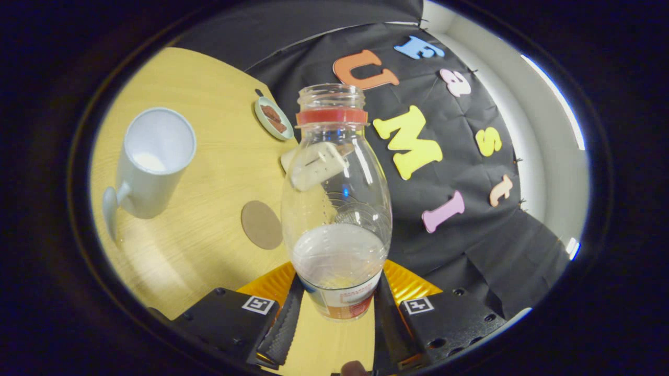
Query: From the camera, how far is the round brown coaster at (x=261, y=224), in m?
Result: 0.279 m or so.
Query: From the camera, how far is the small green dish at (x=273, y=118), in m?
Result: 0.524 m or so.
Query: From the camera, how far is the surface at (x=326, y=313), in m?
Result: 0.105 m or so.
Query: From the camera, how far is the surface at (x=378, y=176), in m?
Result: 0.083 m or so.
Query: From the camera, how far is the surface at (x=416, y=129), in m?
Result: 0.753 m or so.
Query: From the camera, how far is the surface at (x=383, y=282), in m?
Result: 0.097 m or so.
